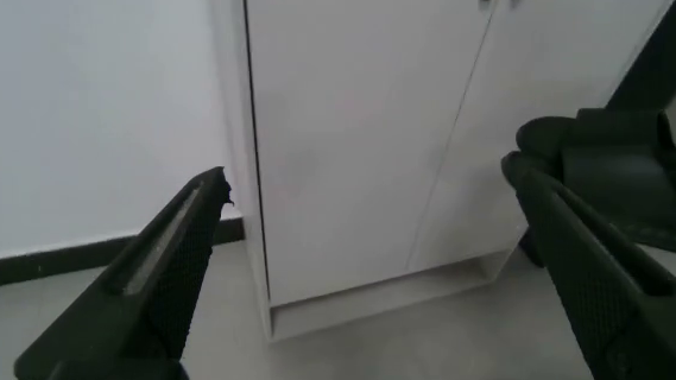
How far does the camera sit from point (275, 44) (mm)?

258 millimeters

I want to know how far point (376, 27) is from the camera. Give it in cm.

27.8 centimeters

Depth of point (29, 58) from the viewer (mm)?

417 millimeters

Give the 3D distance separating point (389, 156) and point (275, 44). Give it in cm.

16.4 centimeters

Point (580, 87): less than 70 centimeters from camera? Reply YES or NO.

YES

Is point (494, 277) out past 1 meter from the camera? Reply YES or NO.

NO

